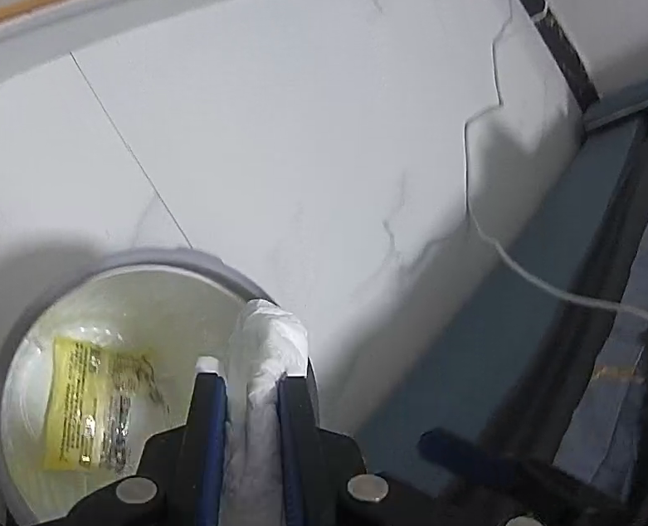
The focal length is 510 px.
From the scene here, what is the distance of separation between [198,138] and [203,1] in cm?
19.6

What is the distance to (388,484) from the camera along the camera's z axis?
7.9cm

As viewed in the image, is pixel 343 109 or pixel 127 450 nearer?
pixel 127 450

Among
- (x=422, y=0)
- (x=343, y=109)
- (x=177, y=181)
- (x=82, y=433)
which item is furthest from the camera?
(x=422, y=0)

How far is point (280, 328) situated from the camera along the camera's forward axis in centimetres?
12.7

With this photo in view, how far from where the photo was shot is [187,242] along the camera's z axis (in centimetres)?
53.1

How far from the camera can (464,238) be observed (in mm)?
810

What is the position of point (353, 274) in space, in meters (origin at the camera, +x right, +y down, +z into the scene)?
(0.039, 0.014, 0.657)

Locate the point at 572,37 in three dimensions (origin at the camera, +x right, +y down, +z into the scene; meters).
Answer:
(0.719, -0.618, 1.213)

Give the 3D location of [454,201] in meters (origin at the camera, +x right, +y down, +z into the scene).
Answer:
(0.215, -0.100, 0.815)

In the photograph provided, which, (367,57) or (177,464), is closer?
(177,464)

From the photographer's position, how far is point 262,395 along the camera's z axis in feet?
0.36

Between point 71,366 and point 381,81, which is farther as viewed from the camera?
point 381,81

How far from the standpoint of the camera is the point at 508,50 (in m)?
1.09

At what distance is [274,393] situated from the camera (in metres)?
0.11

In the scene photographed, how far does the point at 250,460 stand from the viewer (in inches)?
3.92

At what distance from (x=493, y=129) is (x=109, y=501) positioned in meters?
1.00

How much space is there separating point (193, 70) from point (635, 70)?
47.56 inches

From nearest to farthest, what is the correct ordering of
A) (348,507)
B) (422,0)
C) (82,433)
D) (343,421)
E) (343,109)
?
1. (348,507)
2. (82,433)
3. (343,421)
4. (343,109)
5. (422,0)

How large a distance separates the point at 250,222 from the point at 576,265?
0.42 metres

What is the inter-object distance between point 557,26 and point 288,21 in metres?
0.93

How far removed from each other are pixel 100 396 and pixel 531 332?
459mm

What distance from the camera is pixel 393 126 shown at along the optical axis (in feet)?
2.51
